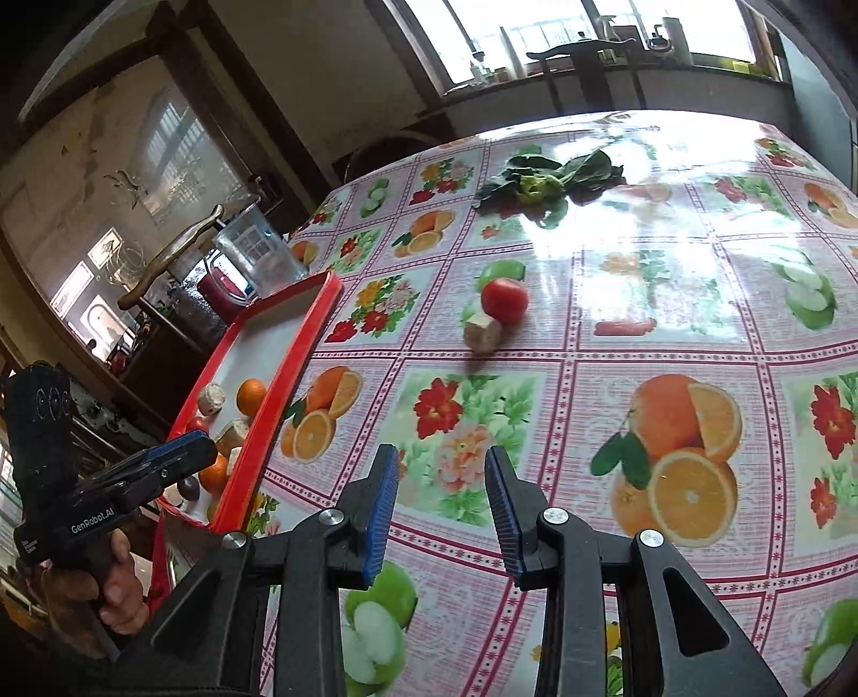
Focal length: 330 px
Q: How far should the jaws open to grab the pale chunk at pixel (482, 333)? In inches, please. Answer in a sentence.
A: In reality, the pale chunk at pixel (482, 333) is 1.0 inches wide.
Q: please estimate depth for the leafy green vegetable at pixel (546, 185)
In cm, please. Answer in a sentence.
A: In this image, the depth of the leafy green vegetable at pixel (546, 185) is roughly 28.3 centimetres.
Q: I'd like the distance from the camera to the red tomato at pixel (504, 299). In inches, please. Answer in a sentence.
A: The camera sees the red tomato at pixel (504, 299) at a depth of 8.2 inches.
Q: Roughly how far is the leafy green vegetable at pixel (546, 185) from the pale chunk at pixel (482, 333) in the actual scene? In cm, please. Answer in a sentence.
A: Taking depth into account, the leafy green vegetable at pixel (546, 185) and the pale chunk at pixel (482, 333) are 19.9 centimetres apart.
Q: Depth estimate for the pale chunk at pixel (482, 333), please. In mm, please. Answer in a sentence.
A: The camera is separated from the pale chunk at pixel (482, 333) by 204 millimetres.
